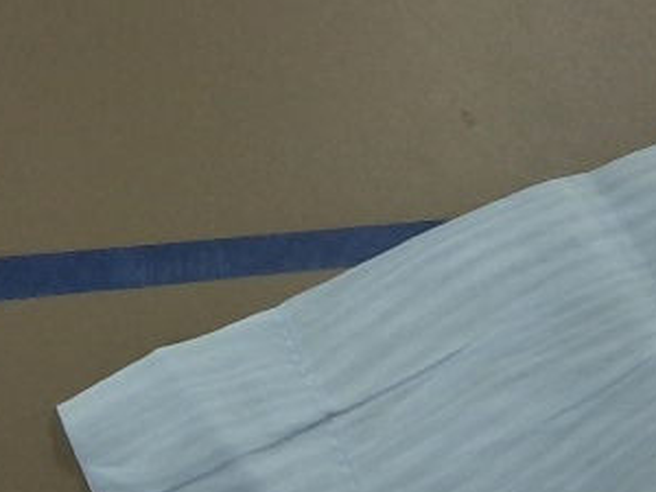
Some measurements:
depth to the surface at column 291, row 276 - 223 millimetres.
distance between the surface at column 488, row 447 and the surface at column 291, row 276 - 55 millimetres.
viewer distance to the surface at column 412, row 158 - 243 millimetres.
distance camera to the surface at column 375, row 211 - 235 millimetres.
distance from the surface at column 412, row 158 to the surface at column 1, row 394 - 108 millimetres.
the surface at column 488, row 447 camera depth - 212 millimetres.
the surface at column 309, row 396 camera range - 209 millimetres.
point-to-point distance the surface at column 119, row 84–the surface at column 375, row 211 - 66 millimetres.
